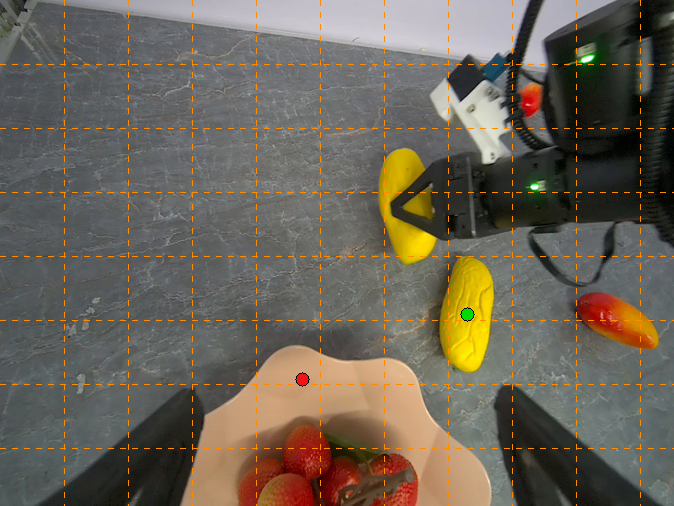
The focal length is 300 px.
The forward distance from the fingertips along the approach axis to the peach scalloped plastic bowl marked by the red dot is 11.3 cm.
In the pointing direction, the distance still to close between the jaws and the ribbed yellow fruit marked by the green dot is 17.9 cm.
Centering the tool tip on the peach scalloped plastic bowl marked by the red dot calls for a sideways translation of 3.0 cm to the left.
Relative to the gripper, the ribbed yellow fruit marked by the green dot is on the right.
